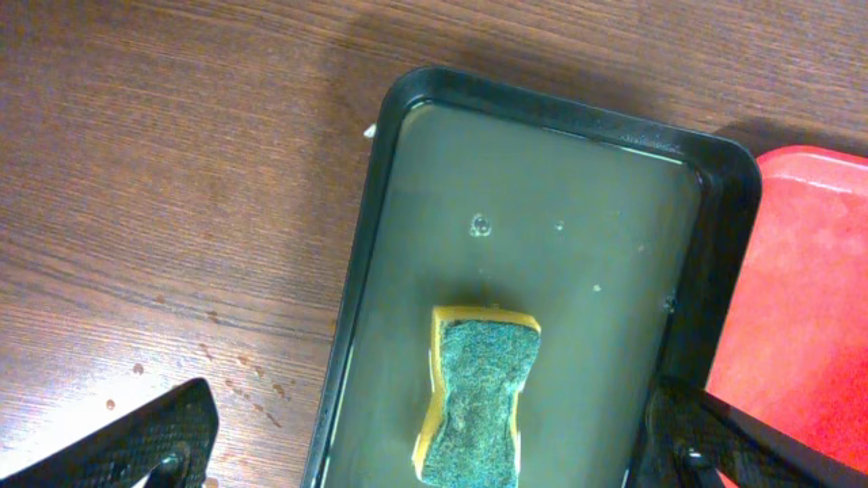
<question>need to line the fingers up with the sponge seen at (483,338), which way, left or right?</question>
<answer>Right, judging by the image.</answer>
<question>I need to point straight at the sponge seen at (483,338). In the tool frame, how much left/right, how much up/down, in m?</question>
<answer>Move 0.025m to the right and 0.069m down.</answer>
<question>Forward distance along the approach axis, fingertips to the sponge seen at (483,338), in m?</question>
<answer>Looks like 0.110m.</answer>
